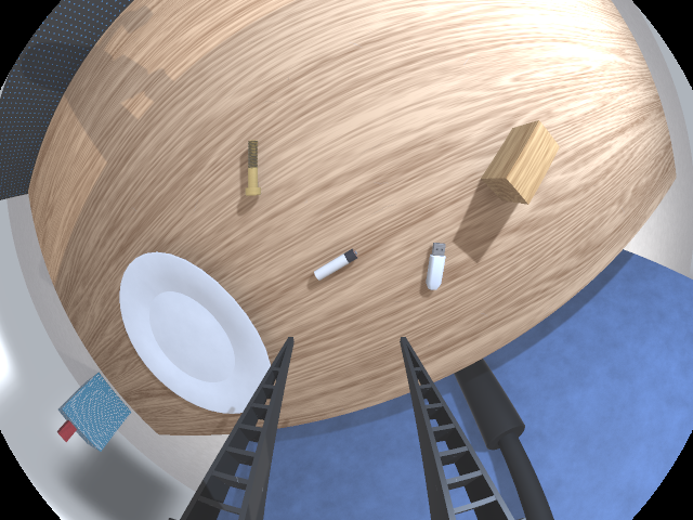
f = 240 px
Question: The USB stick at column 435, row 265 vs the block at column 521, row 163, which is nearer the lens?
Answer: the block

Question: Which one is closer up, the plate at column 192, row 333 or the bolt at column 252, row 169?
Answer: the bolt

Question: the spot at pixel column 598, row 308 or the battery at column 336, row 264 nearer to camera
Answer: the battery at column 336, row 264

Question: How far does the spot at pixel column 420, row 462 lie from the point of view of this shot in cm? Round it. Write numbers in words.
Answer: thirty-nine centimetres

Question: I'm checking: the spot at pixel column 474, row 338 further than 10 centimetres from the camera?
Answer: yep

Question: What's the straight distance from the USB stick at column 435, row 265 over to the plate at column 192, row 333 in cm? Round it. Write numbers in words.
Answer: thirty-one centimetres

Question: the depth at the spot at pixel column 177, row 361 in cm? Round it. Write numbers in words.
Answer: twenty-eight centimetres

